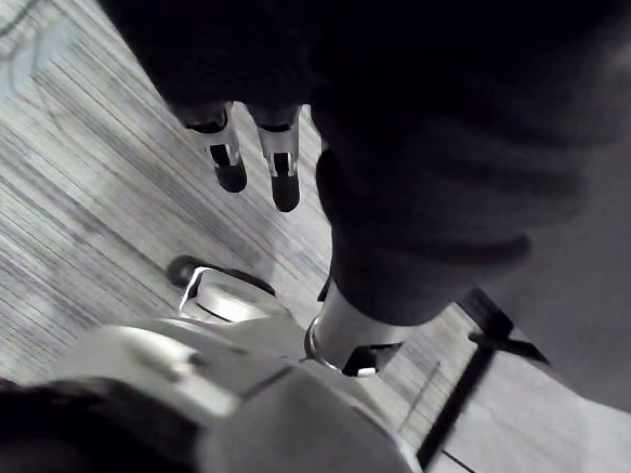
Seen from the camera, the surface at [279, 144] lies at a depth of 6.9 inches.
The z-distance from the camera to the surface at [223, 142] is 6.5 inches.
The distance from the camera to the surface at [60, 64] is 20.1 inches.
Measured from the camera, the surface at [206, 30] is 3.0 inches away.
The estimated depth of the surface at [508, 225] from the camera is 2.6 inches.
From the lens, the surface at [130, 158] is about 21.0 inches away.
